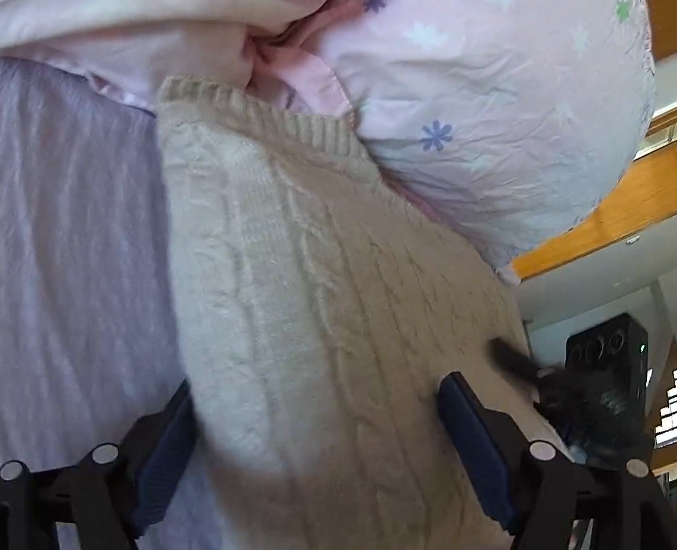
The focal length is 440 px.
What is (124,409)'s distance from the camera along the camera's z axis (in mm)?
102

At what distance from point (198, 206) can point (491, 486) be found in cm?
10.2

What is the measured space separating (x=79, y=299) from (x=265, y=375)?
64 mm

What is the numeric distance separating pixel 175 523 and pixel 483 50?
0.292 metres

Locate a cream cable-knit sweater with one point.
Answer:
(305, 315)

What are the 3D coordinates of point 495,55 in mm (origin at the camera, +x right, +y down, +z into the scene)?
(103, -148, 221)

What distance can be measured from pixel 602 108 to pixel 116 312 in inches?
13.67

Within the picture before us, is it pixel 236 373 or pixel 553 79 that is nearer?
pixel 236 373

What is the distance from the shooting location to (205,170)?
0.362ft

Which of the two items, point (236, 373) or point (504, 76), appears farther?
point (504, 76)

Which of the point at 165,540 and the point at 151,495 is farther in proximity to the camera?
the point at 165,540

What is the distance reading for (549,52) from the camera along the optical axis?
21.6cm

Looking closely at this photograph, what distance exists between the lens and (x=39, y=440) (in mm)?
77

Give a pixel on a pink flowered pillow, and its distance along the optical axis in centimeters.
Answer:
(500, 96), 24.4 centimeters

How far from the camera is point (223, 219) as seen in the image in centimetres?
10.4

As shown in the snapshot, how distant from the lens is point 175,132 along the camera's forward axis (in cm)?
11.5

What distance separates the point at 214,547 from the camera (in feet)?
0.315

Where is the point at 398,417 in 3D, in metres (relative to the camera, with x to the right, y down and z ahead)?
(0.017, 0.039, 0.103)

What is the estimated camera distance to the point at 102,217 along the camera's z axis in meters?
0.119
